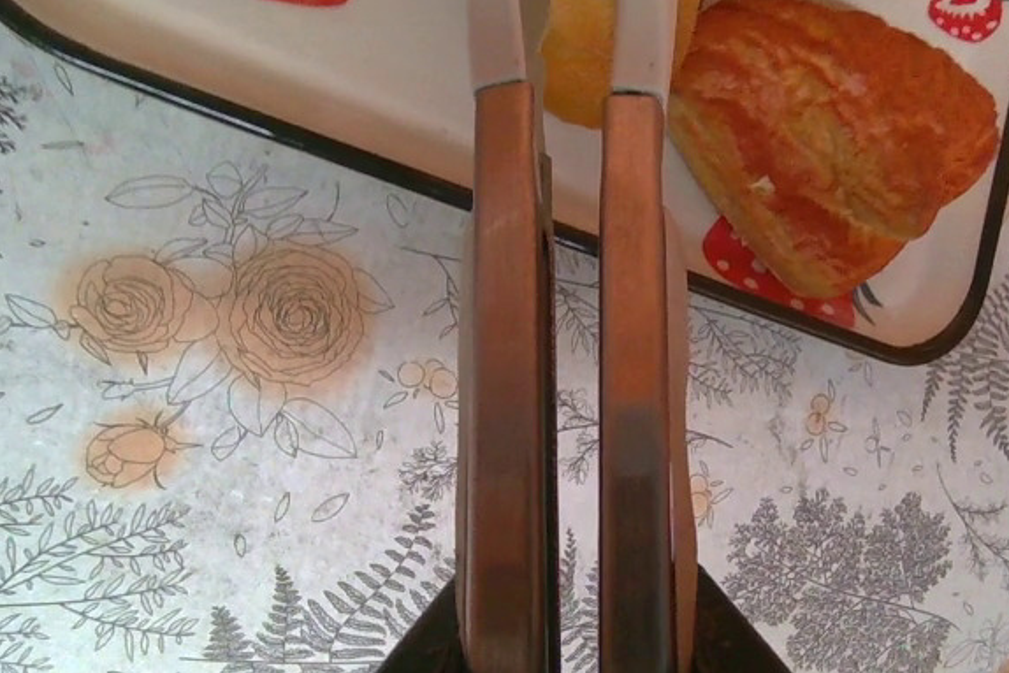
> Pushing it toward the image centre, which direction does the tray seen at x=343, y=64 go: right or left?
right
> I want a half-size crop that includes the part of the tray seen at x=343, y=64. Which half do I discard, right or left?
right
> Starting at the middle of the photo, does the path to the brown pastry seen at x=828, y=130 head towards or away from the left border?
away from
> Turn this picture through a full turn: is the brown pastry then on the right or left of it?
right
